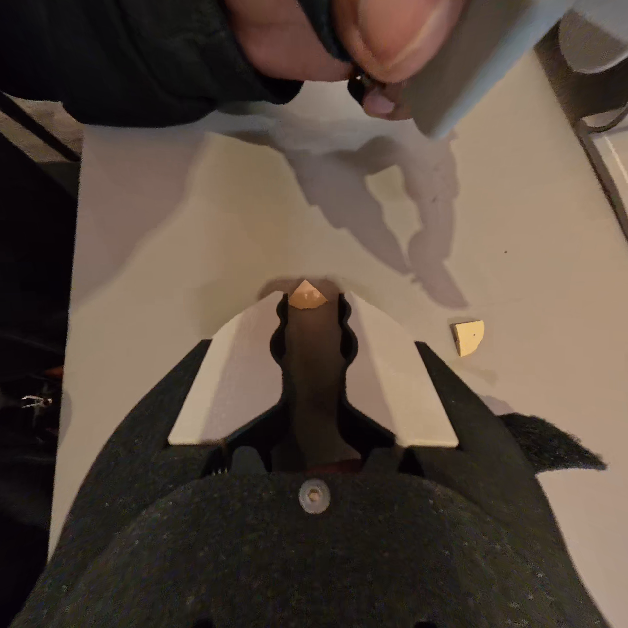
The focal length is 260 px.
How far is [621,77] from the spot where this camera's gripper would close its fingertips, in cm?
21.8

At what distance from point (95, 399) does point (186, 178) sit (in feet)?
0.47

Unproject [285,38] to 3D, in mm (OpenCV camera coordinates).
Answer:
(-12, -115, 109)

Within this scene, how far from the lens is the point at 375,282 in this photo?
148 millimetres

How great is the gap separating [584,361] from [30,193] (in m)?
0.33

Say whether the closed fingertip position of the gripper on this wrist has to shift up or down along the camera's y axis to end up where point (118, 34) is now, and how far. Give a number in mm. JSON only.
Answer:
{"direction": "up", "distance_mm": 121}

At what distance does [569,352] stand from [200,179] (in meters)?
0.23

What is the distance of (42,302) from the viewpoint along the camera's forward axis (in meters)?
0.16

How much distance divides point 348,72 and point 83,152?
7.19 inches

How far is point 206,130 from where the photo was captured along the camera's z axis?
17.5 cm

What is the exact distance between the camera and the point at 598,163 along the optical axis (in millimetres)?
145

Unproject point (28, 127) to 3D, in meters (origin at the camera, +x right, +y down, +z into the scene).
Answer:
(-0.655, -0.429, 0.605)

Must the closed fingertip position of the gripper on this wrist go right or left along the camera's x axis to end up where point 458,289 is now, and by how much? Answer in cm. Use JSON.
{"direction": "right", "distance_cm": 7.8}

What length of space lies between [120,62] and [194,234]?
88 millimetres

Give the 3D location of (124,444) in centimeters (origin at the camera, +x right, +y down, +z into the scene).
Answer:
(-4.4, 3.0, 6.1)

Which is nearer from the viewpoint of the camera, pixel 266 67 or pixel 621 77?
pixel 266 67

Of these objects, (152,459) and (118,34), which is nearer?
(152,459)

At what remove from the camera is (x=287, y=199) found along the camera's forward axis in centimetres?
16.1

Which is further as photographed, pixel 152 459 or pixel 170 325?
pixel 170 325

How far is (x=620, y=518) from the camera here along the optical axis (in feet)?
0.39

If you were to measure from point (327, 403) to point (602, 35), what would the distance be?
0.15 metres

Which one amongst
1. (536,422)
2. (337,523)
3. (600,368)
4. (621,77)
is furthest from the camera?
(621,77)

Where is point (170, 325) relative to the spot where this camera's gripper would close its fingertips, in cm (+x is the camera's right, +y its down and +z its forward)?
(-8.3, 1.6, 0.9)

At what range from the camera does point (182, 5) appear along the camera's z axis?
0.10 m

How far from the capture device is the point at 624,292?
0.445 ft

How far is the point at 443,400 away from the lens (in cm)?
7.3

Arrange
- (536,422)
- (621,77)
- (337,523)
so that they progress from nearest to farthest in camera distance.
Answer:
(337,523) → (536,422) → (621,77)
